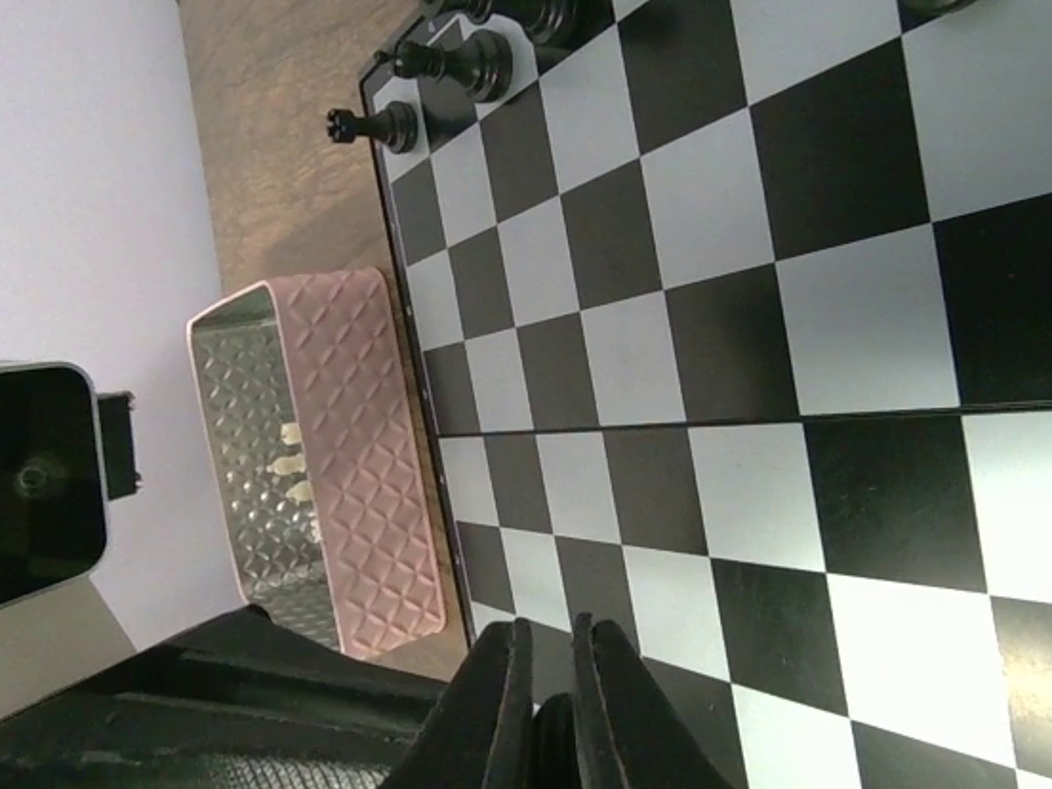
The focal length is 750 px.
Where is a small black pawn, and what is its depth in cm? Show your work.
Location: (477, 63)
Opposite edges: (393, 65), (511, 65)
Apparent size = 511 - 393 = 118 px
Physical size: about 3.2 cm
Distance = focal length * physical size / apparent size = 750 * 3.2 / 118 = 20.3 cm
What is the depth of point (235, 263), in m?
0.51
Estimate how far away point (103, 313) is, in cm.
55.8
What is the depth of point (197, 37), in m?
0.49
